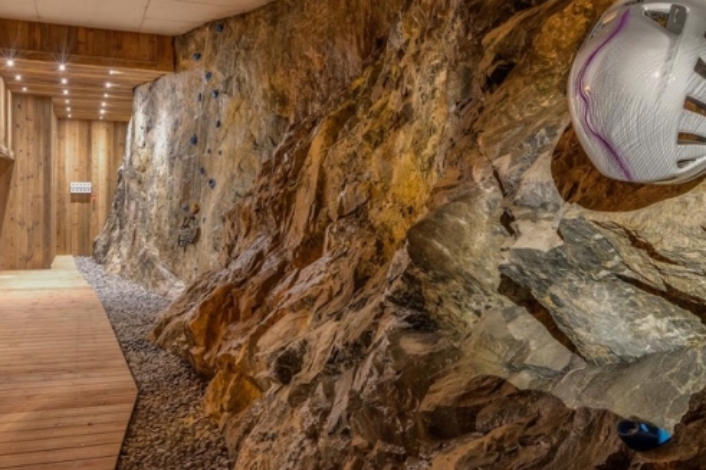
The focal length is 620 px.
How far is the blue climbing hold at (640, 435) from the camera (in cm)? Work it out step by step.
Endpoints: (617, 424), (669, 441)
True size ≈ 13.0 cm
Size in the image = √((669 − 617)² + (441 − 424)²) = 55 px
Distance from the camera = focal length × true size ÷ size in the image = 620 × 13.0 ÷ 55 = 146.5 cm
